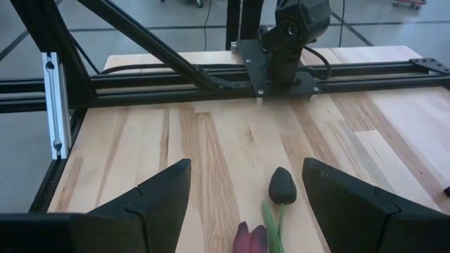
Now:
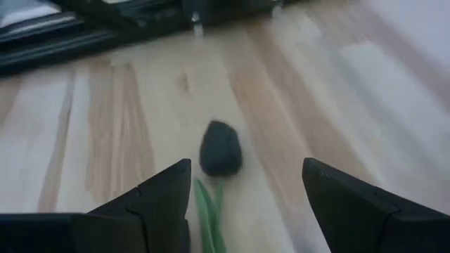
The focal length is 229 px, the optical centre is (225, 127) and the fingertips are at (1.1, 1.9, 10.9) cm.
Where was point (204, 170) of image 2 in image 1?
[273, 198]
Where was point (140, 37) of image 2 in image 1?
[218, 96]
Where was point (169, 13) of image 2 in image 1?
[241, 84]
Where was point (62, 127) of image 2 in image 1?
[163, 150]
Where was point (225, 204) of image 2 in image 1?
[285, 224]
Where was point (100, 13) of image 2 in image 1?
[194, 74]
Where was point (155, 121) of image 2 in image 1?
[231, 159]
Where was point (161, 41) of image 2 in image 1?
[231, 101]
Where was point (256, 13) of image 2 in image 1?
[299, 95]
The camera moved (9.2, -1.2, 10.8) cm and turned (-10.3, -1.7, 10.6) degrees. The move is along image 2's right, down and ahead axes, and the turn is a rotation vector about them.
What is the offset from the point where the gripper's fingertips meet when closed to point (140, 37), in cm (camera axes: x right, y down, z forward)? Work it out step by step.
In image 1: (218, 96)
Lens distortion: small
With the camera's turn undone = (218, 96) rotated by (10.3, 1.7, -10.6) degrees = (215, 54)
Parallax in x = 215 - 140 = 75 px
Pixels from centre = 215 - 225 = -10 px
Depth = (focal length * move right - pixels from centre * move ahead) / parallax = (229 * 9.2 - (-10) * 10.8) / 75 = (2106.8 - (-108)) / 75 = 2214.8 / 75 = 29.5 cm
Right of the camera = (x - centre x) * depth / focal length = (140 - 225) * 29.5 / 229 = -10.9 cm
Down from the camera = (y - centre y) * depth / focal length = (37 - 127) * 29.5 / 229 = -11.6 cm
Offset = (right, down, depth) - fingertips = (-10.9, -11.6, 29.5) - (1.1, 1.9, 10.9) = (-12.0, -13.5, 18.6) cm
Between the fingers? no
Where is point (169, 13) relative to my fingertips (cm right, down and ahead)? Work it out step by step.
In image 1: (241, 84)
Lens distortion: small
With the camera's turn undone = (241, 84) rotated by (10.3, 1.7, -10.6) degrees = (236, 36)
Parallax in x = 236 - 169 = 67 px
Pixels from centre = 236 - 225 = 11 px
Depth = (focal length * move right - pixels from centre * move ahead) / parallax = (229 * 9.2 - 11 * 10.8) / 67 = (2106.8 - 118.8) / 67 = 1988 / 67 = 29.7 cm
Right of the camera = (x - centre x) * depth / focal length = (169 - 225) * 29.7 / 229 = -7.3 cm
Down from the camera = (y - centre y) * depth / focal length = (13 - 127) * 29.7 / 229 = -14.8 cm
Offset = (right, down, depth) - fingertips = (-7.3, -14.8, 29.7) - (1.1, 1.9, 10.9) = (-8.4, -16.7, 18.8) cm
Between the fingers? no
